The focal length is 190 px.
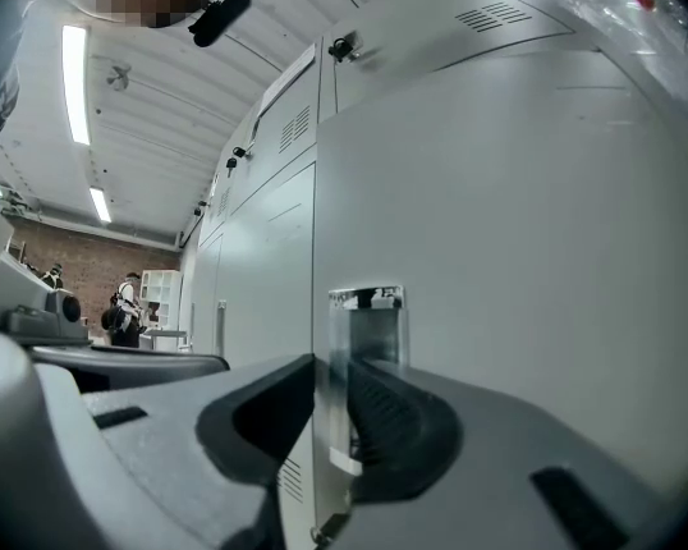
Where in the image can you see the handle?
(365,320)

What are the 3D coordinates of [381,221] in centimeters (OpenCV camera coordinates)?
(2.7, -3.8, 13.3)

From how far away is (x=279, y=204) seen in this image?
22.3cm

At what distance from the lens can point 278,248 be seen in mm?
208

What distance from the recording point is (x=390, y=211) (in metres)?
0.130

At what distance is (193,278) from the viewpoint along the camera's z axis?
1.706ft

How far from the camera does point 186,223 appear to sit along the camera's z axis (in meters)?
3.101

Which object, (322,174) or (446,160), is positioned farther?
(322,174)

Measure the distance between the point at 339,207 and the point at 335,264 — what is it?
0.049m

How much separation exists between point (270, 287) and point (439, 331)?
0.172 m

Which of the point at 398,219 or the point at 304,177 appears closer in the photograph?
the point at 398,219

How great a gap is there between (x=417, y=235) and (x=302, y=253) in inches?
4.19

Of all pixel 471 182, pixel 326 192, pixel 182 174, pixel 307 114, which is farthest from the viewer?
pixel 182 174

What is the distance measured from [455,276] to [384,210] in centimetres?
6.6

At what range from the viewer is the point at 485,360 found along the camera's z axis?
94 mm

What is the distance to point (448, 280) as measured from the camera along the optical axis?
0.108m

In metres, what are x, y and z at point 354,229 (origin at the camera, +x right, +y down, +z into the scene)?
(0.008, -0.035, 0.146)

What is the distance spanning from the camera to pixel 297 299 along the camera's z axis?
0.578 feet
